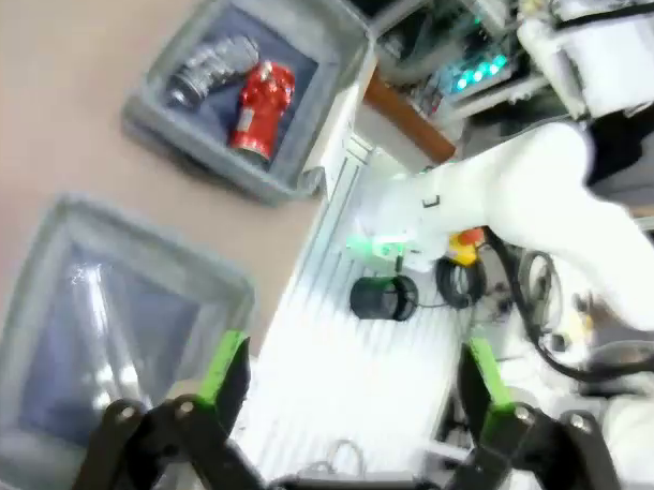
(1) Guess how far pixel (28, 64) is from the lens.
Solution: 31.9 centimeters.
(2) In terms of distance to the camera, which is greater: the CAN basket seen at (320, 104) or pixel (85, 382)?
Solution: The CAN basket seen at (320, 104).
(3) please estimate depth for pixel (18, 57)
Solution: 31.1 centimeters.
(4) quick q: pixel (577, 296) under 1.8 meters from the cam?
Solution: Yes.
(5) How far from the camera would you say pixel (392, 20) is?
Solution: 143.5 centimeters.
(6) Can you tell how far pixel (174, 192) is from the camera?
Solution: 41.6 centimeters.
